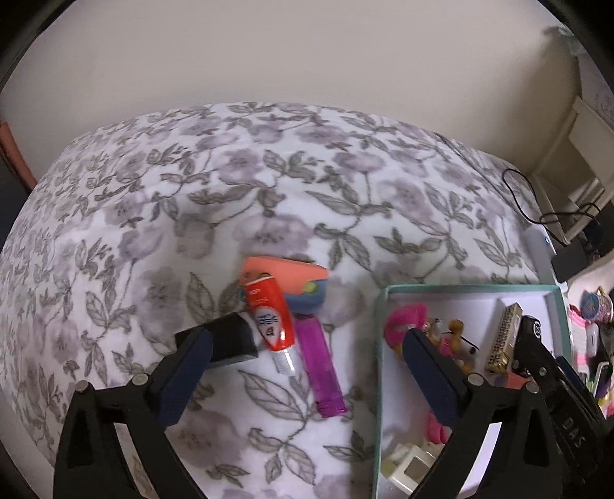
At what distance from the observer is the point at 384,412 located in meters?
0.150

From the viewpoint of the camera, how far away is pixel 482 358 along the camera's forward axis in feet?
0.548

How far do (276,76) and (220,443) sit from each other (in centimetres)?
51.2

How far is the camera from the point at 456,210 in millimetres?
251

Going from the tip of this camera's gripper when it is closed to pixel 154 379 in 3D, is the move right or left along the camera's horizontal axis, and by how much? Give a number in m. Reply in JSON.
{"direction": "left", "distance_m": 0.054}

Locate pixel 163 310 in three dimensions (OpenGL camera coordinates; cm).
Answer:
(-12.9, -4.2, -18.4)

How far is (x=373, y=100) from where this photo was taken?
1.105ft

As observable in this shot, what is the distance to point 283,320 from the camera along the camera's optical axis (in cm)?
15.7

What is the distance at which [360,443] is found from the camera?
141mm

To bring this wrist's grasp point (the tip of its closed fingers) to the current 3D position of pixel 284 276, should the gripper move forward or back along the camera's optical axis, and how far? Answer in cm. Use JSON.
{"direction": "forward", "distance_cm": 5.3}

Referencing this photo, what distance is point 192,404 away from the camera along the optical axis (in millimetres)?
149

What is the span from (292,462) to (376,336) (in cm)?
12.3

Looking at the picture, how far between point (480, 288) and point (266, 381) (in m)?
0.206

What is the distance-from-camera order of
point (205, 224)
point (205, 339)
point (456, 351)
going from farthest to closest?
point (205, 224) > point (456, 351) > point (205, 339)

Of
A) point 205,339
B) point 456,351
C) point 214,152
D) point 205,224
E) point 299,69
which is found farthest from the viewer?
point 299,69

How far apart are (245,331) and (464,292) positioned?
0.627 ft

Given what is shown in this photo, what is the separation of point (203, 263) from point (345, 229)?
0.462 feet

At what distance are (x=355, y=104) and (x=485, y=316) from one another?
391mm

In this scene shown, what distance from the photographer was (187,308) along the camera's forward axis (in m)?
0.186

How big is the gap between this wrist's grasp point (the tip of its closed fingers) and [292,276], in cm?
6.0

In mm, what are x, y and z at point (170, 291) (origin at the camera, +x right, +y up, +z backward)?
(-125, -26, -192)

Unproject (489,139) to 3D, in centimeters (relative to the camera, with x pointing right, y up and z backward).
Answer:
(38.4, 26.1, -32.9)

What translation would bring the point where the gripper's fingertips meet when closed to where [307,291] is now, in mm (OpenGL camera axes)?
(2, 14, -49)

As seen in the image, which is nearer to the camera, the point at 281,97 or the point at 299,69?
the point at 299,69

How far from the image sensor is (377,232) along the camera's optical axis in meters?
0.228

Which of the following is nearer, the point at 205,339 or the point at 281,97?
the point at 205,339
